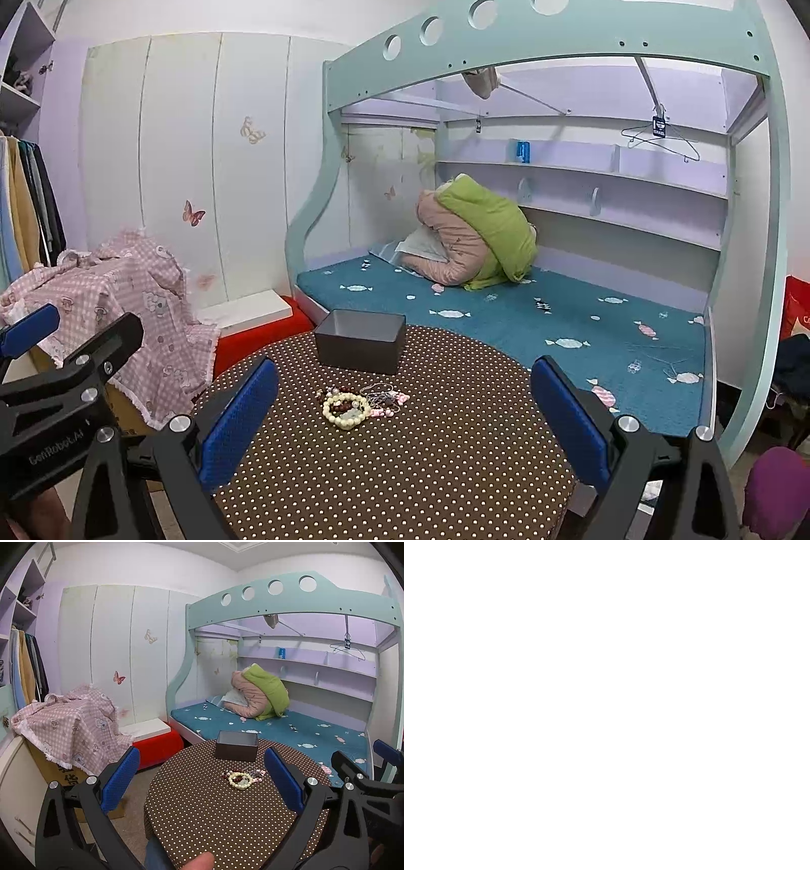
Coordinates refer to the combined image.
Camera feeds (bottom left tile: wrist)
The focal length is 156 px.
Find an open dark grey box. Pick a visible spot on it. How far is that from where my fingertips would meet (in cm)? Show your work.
Where the fingertips would meet: at (202, 745), depth: about 13.1 cm
Open dark grey box: at (236, 749), depth: about 49.1 cm
Ahead = object depth - fingertip depth = 49.1 - 13.1 = 36.0 cm
Right of the fingertips: about 11.6 cm
Down from the fingertips: about 11.5 cm
Straight-line distance = sqrt(ahead^2 + right^2 + down^2) = sqrt(36.0^2 + 11.6^2 + 11.5^2) = 39.5 cm
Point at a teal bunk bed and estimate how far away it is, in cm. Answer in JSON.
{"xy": [290, 729], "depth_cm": 127.9}
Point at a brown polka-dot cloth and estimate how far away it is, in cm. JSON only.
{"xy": [202, 814], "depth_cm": 30.0}
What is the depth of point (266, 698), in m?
1.451
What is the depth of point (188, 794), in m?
0.365
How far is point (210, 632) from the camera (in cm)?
176.3
